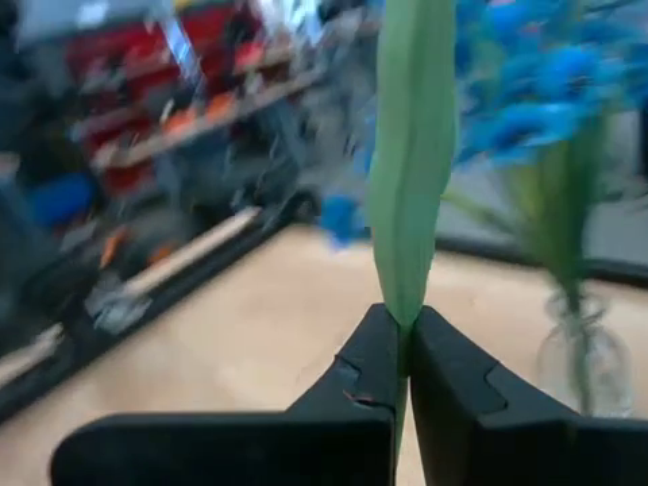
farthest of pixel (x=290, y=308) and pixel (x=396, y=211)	pixel (x=290, y=308)
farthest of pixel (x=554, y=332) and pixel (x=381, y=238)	pixel (x=554, y=332)
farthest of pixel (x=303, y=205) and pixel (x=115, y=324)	pixel (x=303, y=205)
